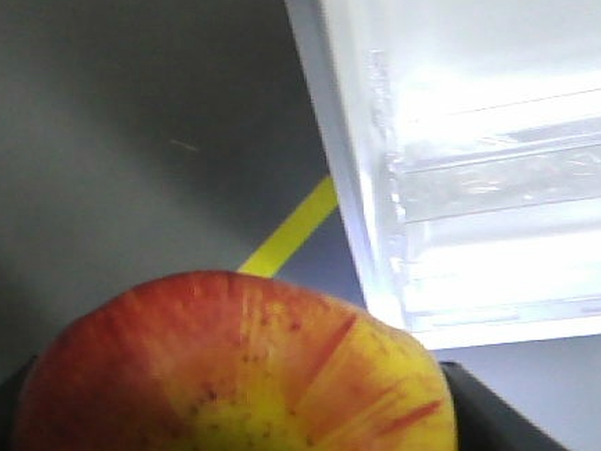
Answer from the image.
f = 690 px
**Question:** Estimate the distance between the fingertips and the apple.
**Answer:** 3.6 cm, roughly.

